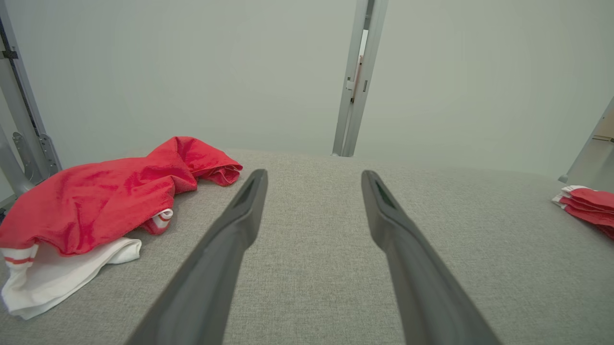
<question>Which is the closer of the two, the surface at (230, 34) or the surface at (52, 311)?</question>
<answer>the surface at (52, 311)</answer>
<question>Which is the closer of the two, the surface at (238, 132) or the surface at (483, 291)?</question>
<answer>the surface at (483, 291)</answer>
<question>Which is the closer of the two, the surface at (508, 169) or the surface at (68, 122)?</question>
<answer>the surface at (68, 122)</answer>
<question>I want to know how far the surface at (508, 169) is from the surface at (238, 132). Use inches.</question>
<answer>41.1 inches</answer>
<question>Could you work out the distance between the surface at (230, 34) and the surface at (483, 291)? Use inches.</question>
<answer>30.0 inches</answer>
